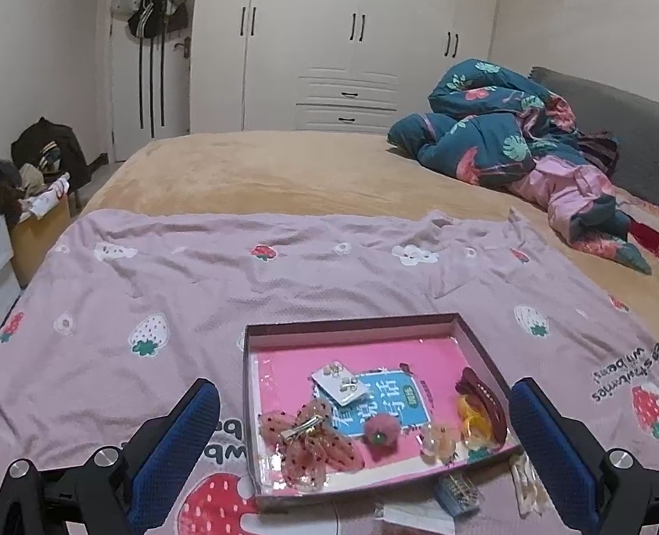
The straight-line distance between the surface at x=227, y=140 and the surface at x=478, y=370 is 139 cm.
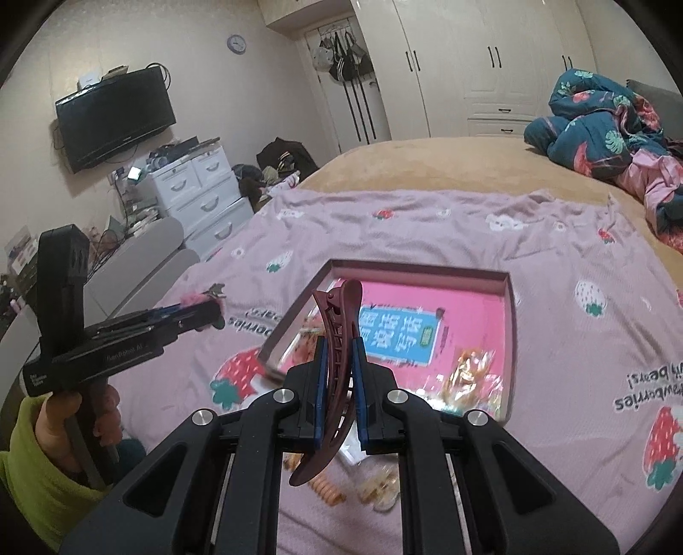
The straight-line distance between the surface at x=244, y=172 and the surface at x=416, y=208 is 149 cm.
